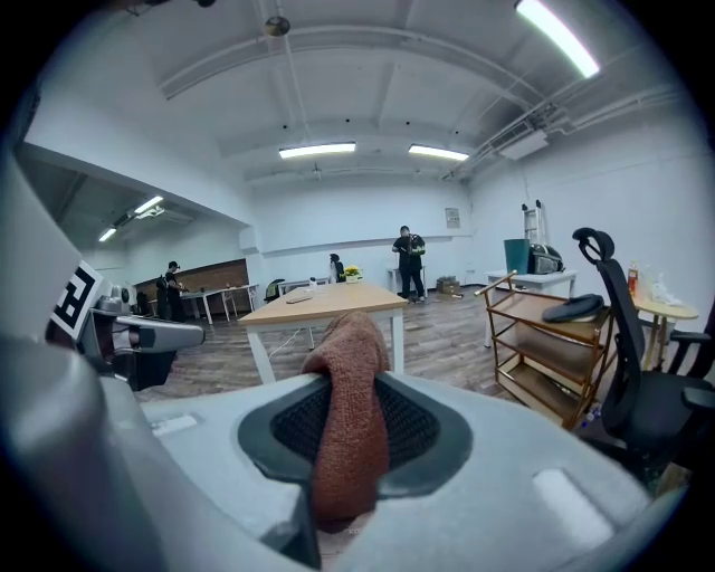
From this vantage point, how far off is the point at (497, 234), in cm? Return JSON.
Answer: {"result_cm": 327.6}
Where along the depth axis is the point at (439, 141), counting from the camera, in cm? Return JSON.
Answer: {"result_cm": 253.1}
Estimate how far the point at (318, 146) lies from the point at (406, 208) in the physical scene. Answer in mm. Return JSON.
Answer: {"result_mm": 2488}
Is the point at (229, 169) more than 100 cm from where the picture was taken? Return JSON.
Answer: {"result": true}
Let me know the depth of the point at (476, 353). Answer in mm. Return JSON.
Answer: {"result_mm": 1373}
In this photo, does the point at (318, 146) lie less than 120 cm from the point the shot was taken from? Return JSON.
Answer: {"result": false}
